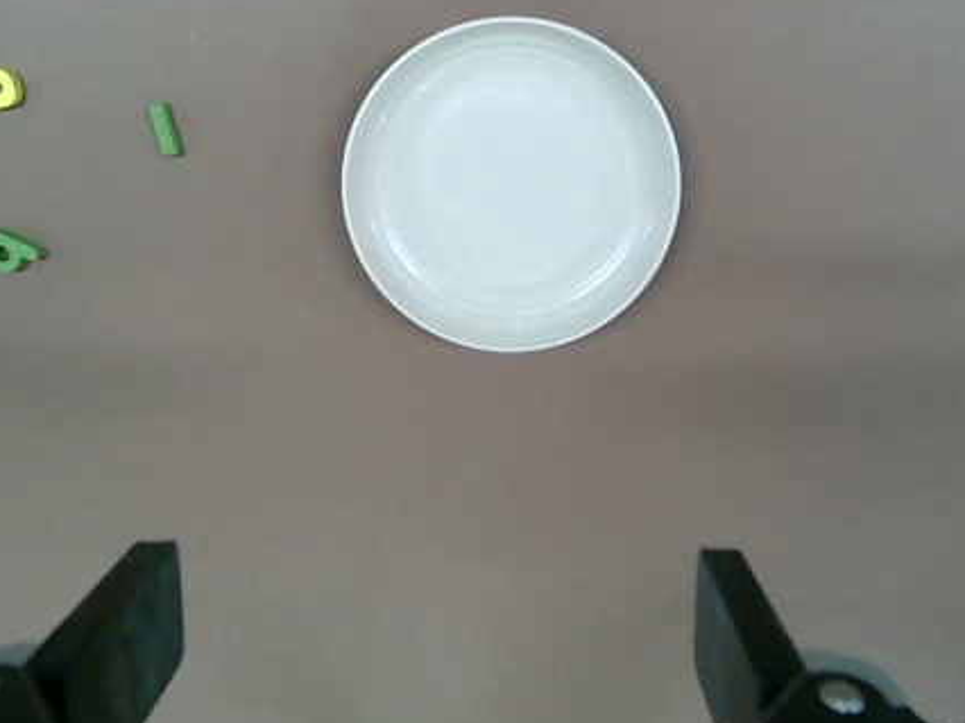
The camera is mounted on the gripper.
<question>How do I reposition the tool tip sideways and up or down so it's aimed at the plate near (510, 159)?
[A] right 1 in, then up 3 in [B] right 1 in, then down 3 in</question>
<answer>[A]</answer>
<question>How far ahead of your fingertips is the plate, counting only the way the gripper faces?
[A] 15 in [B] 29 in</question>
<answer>[A]</answer>
